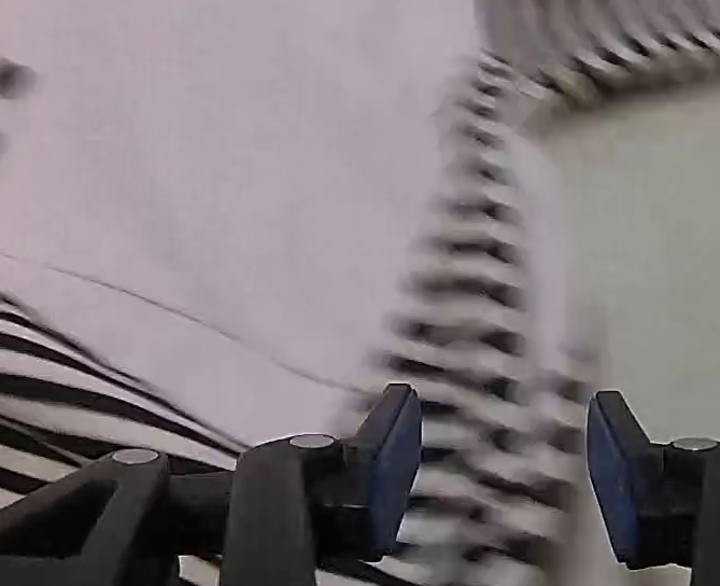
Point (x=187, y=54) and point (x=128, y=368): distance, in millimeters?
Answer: 164 millimeters
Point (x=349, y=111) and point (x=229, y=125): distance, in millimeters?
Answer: 51 millimeters
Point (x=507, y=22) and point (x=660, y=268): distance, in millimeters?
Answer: 151 millimeters
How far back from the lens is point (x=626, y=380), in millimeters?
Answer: 261 millimeters
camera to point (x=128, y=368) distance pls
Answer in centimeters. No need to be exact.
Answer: 26 centimeters
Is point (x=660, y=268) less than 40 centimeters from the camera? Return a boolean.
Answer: true
